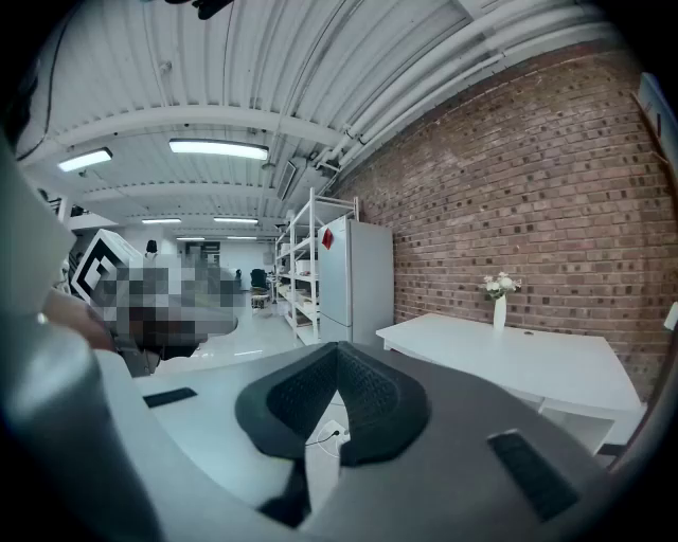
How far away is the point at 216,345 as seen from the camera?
85.75 inches

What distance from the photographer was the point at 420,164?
4.043 ft

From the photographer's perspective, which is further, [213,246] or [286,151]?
[213,246]

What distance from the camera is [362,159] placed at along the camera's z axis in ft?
6.435

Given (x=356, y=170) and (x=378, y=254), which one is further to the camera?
(x=356, y=170)

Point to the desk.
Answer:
(510,361)

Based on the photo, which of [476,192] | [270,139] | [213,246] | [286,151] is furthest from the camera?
[213,246]

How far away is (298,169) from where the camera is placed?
227.1cm

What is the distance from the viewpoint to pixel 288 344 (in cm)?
240.8

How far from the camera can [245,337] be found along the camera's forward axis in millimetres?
2589

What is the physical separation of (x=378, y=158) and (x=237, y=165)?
2.441m

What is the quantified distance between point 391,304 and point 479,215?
104.0cm

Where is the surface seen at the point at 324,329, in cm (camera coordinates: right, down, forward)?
(-15.6, 63.1, 152.1)

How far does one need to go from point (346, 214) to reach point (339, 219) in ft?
2.918

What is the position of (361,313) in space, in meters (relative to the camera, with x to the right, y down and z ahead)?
(0.174, 0.391, 1.274)

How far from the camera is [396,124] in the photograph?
1210 mm

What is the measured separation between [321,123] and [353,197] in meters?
1.091

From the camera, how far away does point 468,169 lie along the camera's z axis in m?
0.876
